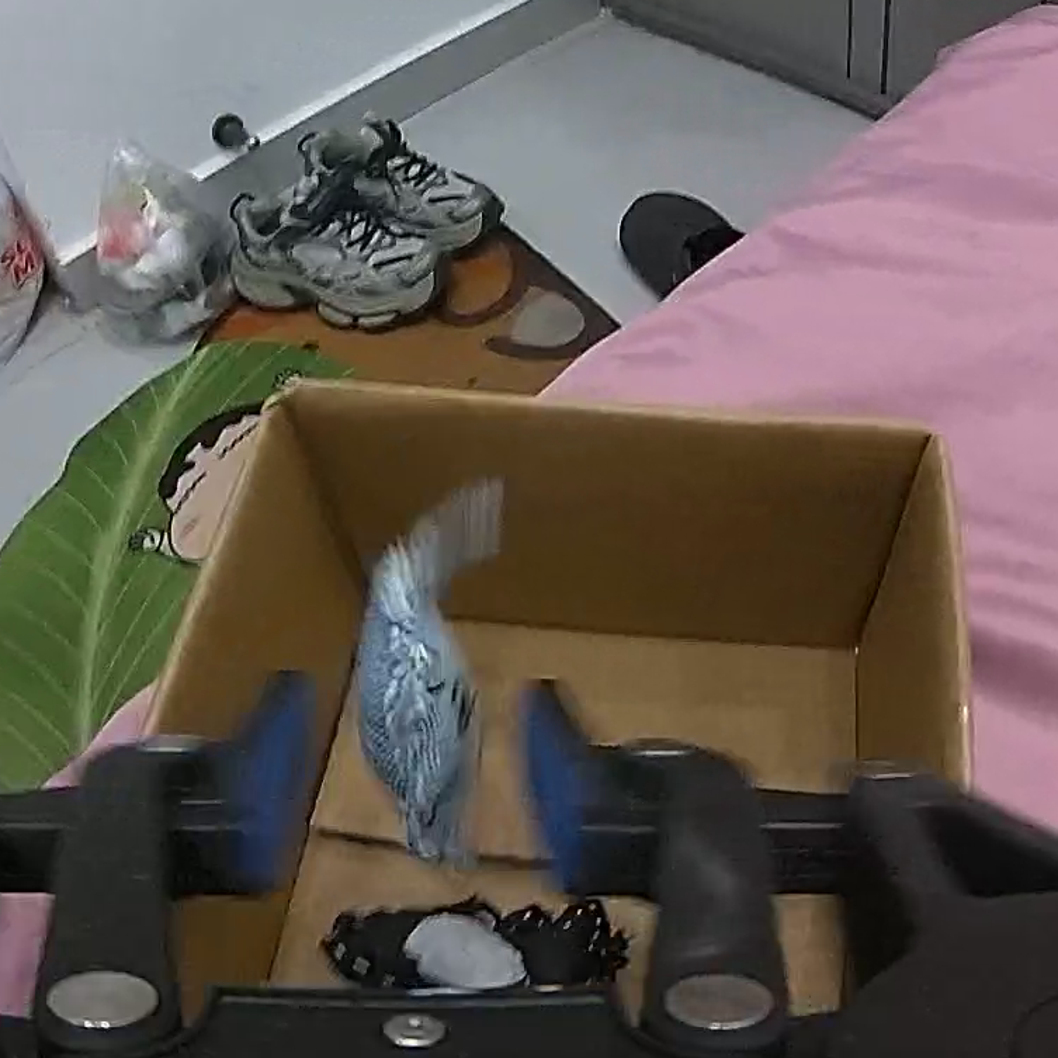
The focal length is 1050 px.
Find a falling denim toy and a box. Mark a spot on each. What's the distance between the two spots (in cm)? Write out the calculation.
Falling denim toy: at (420, 696), depth ≈ 12.6 cm
Box: at (905, 590), depth ≈ 21.8 cm
Gap in the image plane ≈ 11.1 cm
Depth gap = 21.8 - 12.6 = 9.2 cm
Straight-line distance = √(gap in the image plane² + depth gap²) = √(11.1² + 9.2²) = 14.4 cm
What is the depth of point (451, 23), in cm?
141.4
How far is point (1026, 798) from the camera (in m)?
0.236
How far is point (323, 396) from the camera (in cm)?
25.0
